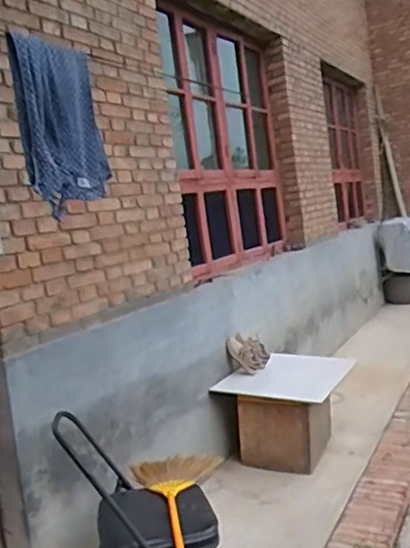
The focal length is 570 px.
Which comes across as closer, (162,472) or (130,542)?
(130,542)

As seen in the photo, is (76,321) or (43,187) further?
(76,321)

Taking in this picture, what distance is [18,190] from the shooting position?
2.14 meters

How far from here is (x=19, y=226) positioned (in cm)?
214.4

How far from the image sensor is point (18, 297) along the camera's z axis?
83.57 inches

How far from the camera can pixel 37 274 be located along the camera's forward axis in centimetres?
222.1

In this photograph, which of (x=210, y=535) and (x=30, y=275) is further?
(x=30, y=275)

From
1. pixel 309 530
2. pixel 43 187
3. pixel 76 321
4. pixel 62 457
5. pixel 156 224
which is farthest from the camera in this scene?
pixel 156 224

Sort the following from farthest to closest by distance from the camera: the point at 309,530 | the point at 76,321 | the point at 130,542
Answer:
the point at 309,530
the point at 76,321
the point at 130,542

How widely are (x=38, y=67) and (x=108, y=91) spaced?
1694 mm

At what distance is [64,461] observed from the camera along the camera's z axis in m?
2.16

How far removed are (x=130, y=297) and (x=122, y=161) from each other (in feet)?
2.20

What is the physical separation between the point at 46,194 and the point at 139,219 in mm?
1693

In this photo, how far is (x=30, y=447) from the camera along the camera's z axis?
2076 millimetres

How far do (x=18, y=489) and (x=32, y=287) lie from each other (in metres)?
0.74

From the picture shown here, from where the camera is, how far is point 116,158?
8.981ft

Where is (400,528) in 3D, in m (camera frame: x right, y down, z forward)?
(0.860, 1.121, 2.632)

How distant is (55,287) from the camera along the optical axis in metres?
2.29

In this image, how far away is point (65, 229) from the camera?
239.8 cm

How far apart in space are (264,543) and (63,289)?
55.56 inches

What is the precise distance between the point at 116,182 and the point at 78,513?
1.49 meters

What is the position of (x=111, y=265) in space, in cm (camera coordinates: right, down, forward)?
(-44.0, -4.2, 264.7)

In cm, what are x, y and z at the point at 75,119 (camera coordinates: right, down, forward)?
(-29.7, -35.6, 128.6)
